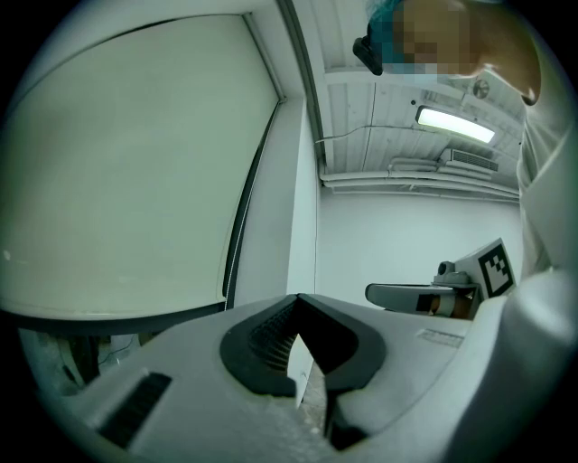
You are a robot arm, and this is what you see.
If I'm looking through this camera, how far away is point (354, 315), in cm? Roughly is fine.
about 7 centimeters
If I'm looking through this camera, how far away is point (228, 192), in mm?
about 505 millimeters
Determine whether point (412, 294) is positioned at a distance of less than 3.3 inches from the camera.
no
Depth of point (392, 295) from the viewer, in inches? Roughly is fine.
about 5 inches
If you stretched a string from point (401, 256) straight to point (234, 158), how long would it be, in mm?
about 2120 millimeters
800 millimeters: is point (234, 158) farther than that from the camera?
no
